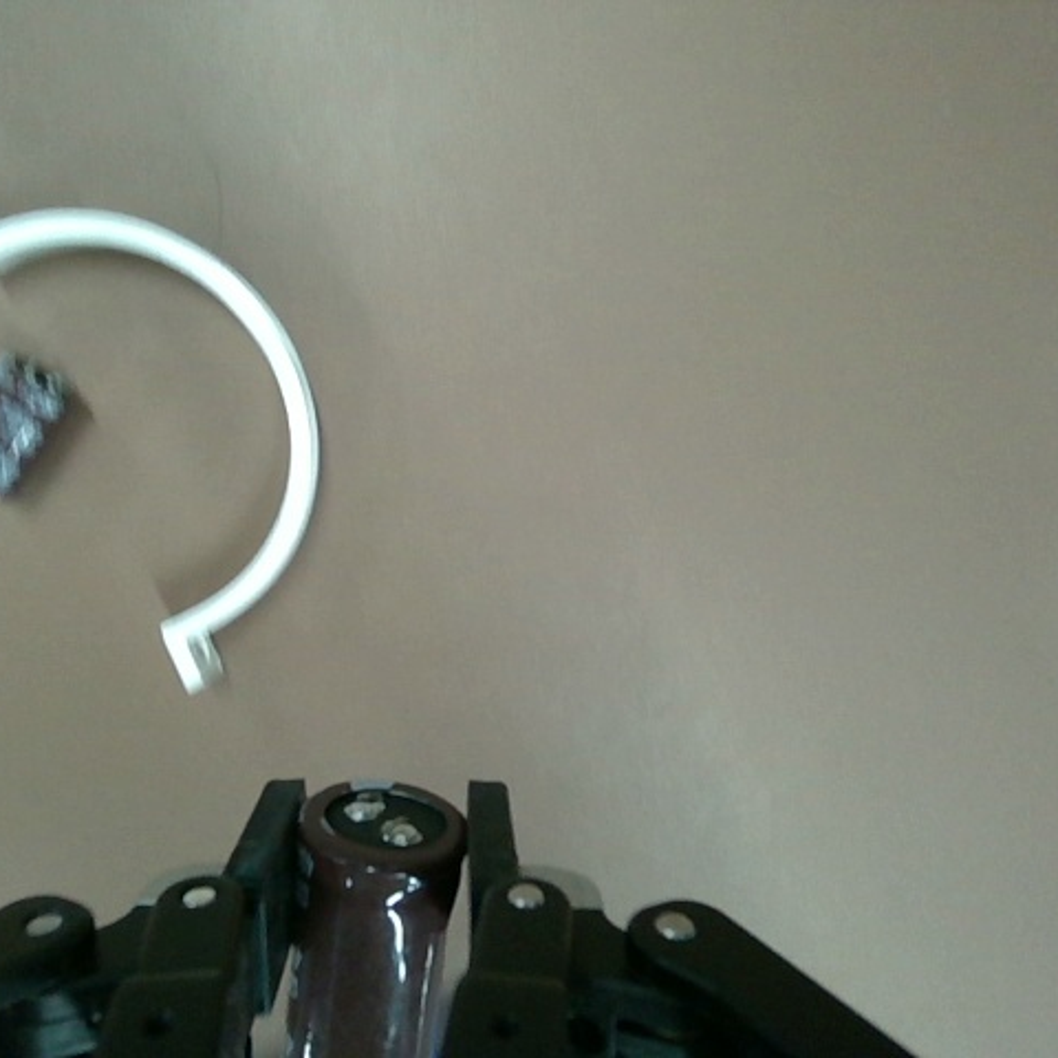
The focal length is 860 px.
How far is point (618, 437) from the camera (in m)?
0.335
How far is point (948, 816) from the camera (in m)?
0.370
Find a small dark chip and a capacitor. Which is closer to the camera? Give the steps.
Small dark chip: at (14, 422), depth ≈ 30.6 cm
Capacitor: at (375, 904), depth ≈ 13.2 cm
Comparison: 13.2 < 30.6
Closer to the camera: capacitor
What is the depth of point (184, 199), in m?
0.316
